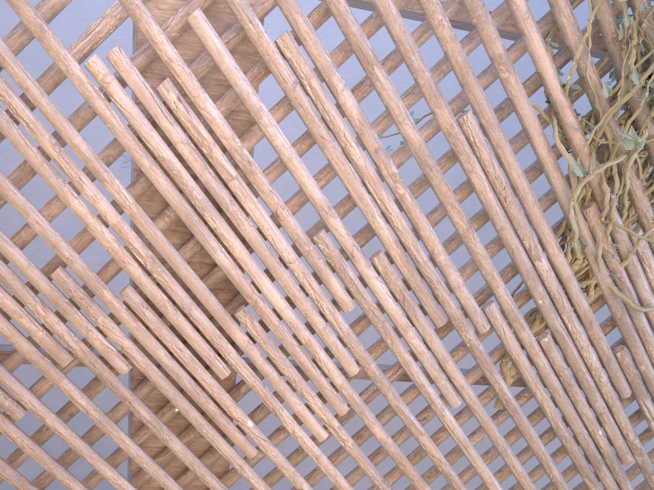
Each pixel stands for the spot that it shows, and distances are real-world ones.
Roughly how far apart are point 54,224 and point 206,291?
5.32 ft

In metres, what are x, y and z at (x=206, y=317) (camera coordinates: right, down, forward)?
(-0.26, 0.15, 1.53)

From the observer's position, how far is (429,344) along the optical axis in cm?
170

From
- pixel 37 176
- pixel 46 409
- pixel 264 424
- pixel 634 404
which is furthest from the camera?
pixel 634 404

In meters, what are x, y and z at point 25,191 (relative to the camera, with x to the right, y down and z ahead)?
(-1.18, -0.20, 2.88)

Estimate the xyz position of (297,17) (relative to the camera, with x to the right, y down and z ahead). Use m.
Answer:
(-0.06, -0.40, 1.54)

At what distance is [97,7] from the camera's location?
2907 mm

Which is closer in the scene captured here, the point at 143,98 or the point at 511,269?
the point at 143,98

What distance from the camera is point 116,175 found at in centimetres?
295

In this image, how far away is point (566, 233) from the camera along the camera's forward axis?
1819mm

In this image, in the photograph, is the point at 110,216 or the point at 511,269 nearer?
the point at 110,216

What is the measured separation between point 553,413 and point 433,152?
5.19 feet

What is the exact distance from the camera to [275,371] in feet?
5.22

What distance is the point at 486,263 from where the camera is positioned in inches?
67.7

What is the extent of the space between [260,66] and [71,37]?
1.57m

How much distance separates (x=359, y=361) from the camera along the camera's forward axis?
1653mm

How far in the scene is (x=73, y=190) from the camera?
1439 mm

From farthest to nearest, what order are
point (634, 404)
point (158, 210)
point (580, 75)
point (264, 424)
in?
point (634, 404), point (264, 424), point (580, 75), point (158, 210)

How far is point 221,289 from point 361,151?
1.36 ft

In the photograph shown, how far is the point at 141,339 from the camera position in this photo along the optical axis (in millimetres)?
1492

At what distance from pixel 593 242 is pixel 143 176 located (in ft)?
3.49

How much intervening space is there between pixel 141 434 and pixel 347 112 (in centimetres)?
82

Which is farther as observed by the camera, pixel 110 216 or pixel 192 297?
pixel 192 297
